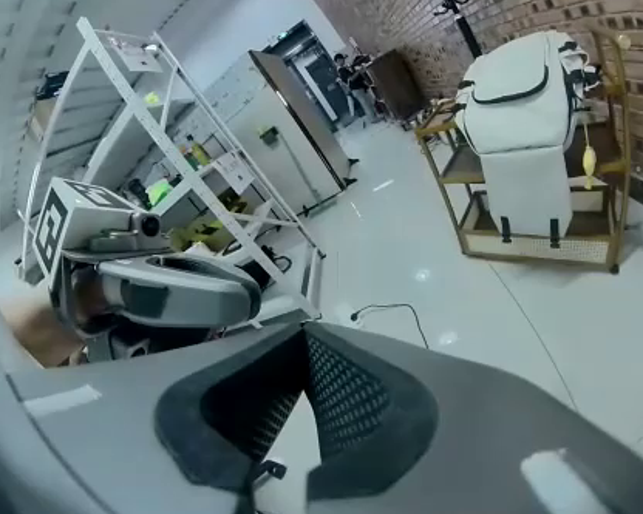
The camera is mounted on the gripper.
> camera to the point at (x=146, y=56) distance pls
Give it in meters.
0.784 m
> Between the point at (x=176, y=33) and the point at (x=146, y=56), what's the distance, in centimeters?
576.6 cm
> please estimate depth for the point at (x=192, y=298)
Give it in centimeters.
10.7 cm
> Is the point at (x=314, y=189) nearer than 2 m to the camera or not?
no
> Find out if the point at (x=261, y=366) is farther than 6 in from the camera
no
